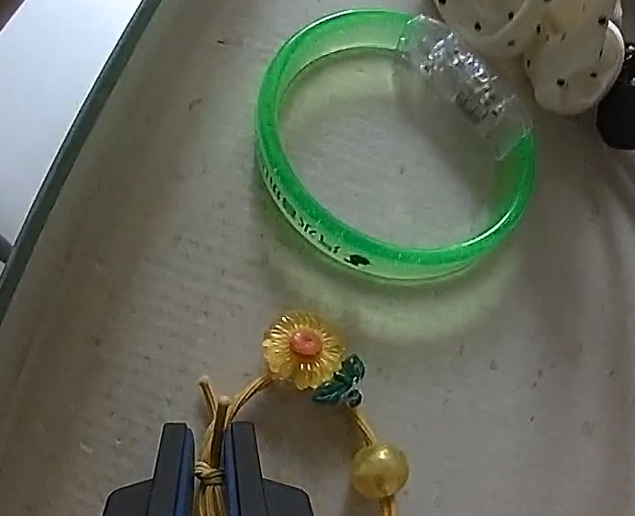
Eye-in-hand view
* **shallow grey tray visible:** Yes
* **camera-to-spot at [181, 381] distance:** 12.8 cm
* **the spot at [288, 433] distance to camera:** 12.9 cm
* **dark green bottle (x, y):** Can't see any dark green bottle
